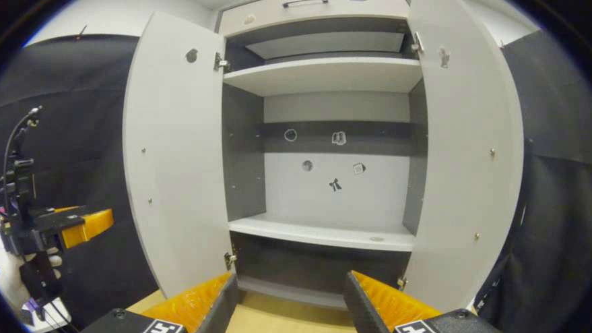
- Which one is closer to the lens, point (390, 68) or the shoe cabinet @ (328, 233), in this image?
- point (390, 68)
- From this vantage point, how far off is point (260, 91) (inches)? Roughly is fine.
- 26 in
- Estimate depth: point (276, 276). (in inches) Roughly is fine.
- 24 in
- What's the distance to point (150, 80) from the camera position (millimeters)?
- 318 mm
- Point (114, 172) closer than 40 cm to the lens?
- no
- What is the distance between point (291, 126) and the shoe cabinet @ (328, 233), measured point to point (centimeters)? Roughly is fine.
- 43 cm
